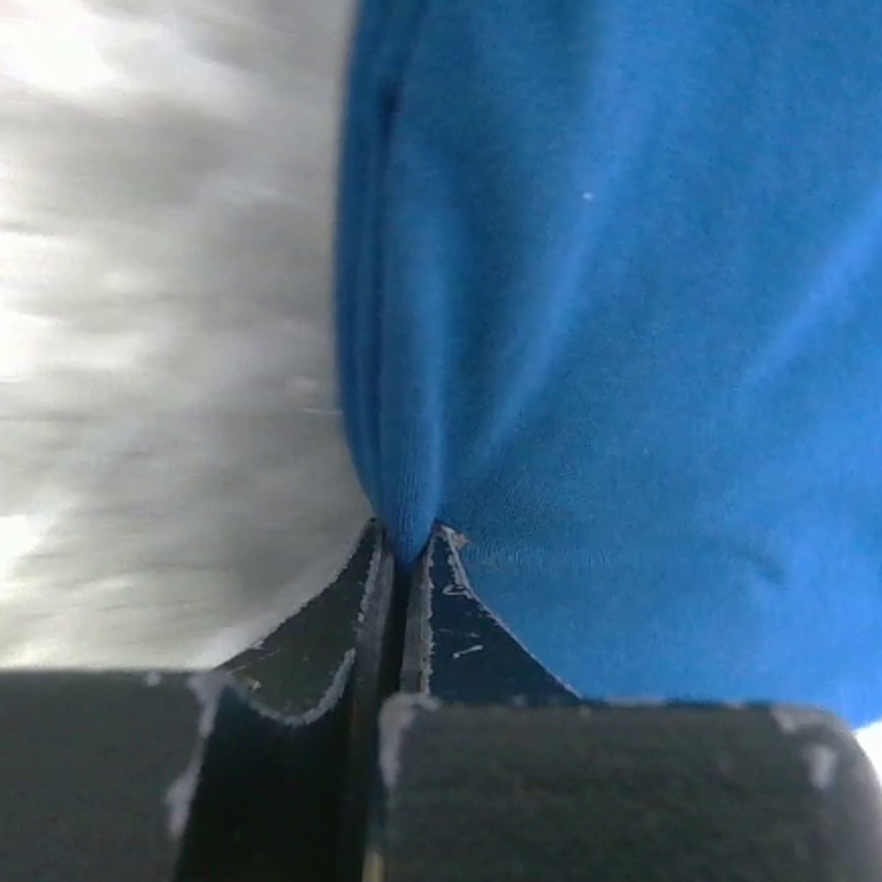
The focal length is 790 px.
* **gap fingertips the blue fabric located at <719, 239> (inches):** 3.1
